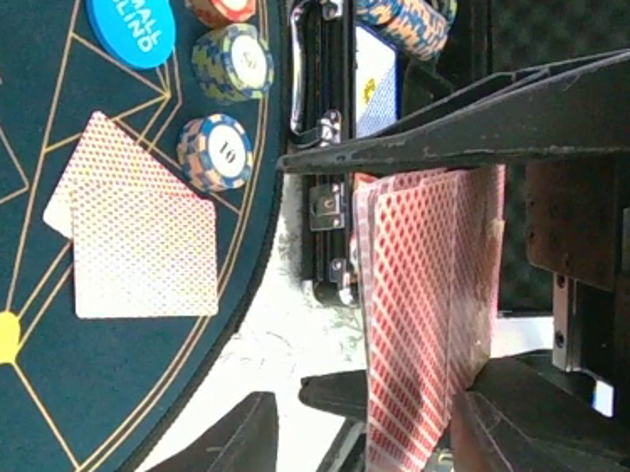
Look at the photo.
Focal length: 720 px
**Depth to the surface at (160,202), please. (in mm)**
381 mm

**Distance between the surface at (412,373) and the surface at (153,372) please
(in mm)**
233 mm

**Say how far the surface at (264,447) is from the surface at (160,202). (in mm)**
277 mm

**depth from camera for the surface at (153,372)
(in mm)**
367 mm

